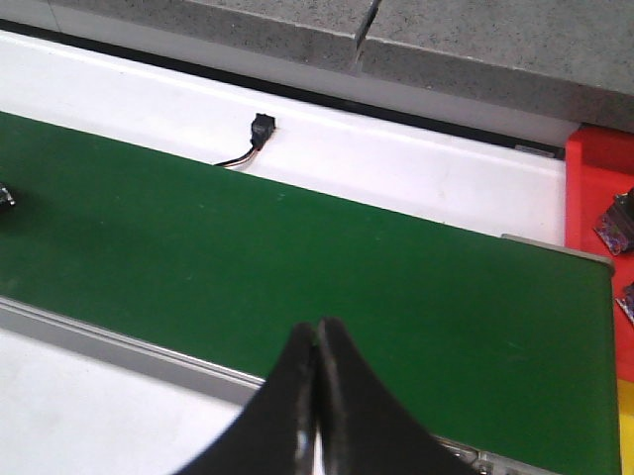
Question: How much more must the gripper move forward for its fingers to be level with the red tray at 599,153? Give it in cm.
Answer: around 35.6 cm

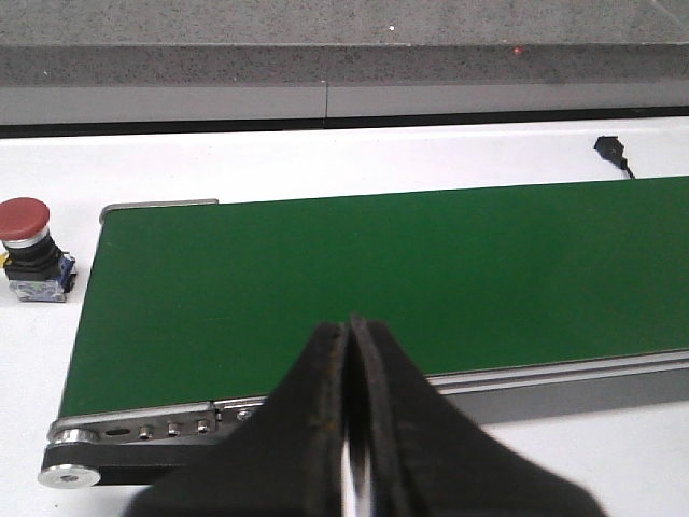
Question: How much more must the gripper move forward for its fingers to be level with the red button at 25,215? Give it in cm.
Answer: around 24.1 cm

